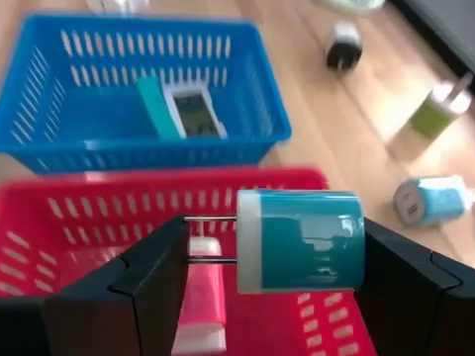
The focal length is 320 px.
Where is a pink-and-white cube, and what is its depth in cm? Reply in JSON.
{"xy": [201, 296], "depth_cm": 13.9}
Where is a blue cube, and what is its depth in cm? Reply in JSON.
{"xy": [429, 201], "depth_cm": 20.8}
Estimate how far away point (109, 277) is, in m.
0.065
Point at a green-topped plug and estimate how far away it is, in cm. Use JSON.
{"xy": [440, 107], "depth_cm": 26.0}
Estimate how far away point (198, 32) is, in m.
0.231
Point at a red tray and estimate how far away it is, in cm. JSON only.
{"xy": [54, 214], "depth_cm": 15.7}
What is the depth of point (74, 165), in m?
0.167
